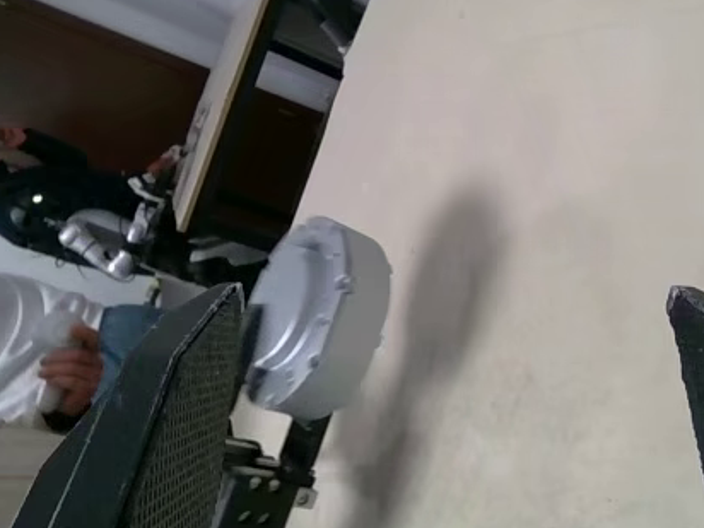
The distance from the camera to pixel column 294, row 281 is 0.294 m.
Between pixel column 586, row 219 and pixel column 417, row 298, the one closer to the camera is pixel column 586, row 219.
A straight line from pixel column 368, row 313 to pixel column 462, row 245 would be 0.083 m long.
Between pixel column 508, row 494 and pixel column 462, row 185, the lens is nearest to pixel column 508, row 494.
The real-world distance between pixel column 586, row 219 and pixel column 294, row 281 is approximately 0.124 m.
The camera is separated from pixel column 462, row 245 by 0.340 m.
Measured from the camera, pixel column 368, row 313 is 0.281 m away.
